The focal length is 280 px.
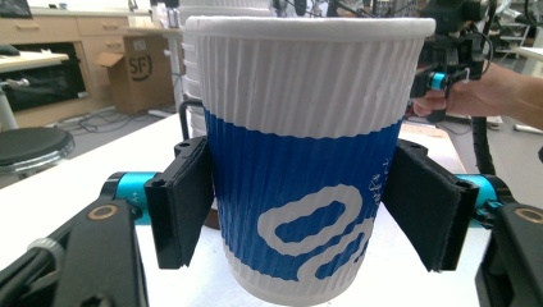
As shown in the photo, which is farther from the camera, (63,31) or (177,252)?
(63,31)

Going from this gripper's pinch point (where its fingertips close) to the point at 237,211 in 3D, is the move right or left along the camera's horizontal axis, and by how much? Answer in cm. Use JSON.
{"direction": "left", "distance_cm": 2.0}

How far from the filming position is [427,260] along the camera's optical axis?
0.246 ft

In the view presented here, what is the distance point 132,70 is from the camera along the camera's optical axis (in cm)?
229.4

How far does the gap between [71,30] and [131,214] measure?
9.426 feet

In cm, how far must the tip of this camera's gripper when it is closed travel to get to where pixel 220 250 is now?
17.5

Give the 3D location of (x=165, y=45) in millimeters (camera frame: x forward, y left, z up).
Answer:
(2449, 937, 957)

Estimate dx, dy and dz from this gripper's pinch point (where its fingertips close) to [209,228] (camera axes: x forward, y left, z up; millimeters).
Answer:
(168, 73, -69)

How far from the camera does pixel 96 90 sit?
2499 millimetres

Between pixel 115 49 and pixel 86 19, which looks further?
pixel 115 49

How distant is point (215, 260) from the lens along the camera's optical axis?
24.5cm

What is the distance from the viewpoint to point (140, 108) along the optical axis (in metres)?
2.443

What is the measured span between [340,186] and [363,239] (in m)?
0.027

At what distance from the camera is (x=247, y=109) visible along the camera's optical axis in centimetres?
6.6

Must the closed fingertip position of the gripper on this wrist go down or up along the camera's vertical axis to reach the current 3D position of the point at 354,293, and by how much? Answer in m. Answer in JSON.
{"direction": "down", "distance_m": 0.104}

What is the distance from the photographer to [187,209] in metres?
0.075

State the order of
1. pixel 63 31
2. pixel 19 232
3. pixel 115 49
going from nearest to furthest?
1. pixel 19 232
2. pixel 63 31
3. pixel 115 49

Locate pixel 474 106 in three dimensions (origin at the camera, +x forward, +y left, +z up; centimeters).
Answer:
(34.5, -25.4, 5.8)

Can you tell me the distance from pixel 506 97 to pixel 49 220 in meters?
0.527

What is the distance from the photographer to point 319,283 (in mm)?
87

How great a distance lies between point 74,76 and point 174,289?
2.752 m

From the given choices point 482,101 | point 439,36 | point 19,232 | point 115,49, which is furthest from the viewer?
point 115,49

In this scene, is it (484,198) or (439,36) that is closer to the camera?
(484,198)

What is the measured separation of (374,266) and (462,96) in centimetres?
24.6

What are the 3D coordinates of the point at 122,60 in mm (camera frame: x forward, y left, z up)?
(2239, 1211, 752)

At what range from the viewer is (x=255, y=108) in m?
0.065

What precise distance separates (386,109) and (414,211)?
0.113ft
